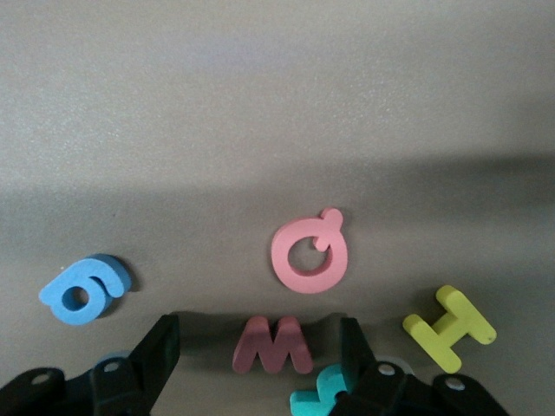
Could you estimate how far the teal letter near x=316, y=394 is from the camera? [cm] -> Roughly 15.8 cm from the viewpoint.
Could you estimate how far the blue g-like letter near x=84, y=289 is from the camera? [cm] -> Roughly 14.0 cm from the viewpoint.
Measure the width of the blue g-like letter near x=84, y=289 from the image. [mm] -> 24 mm or so.
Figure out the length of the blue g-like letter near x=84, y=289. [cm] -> Around 3.5 cm long.
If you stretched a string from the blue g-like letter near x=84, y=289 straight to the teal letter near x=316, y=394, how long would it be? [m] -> Around 0.115 m.
